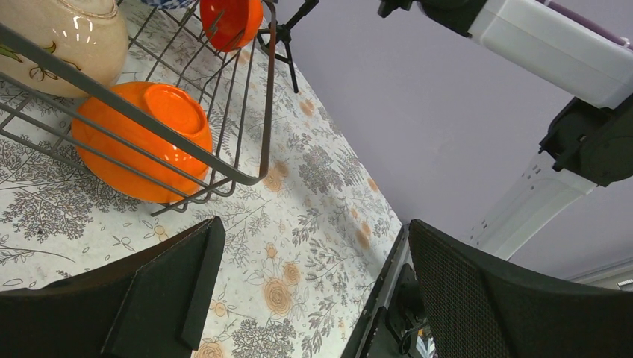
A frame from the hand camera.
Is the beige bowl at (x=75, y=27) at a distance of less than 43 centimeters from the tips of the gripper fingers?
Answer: Yep.
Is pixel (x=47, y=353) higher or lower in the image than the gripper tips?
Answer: Lower.
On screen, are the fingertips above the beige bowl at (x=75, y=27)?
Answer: Nope.
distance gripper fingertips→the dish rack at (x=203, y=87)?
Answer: About 14.4 inches.
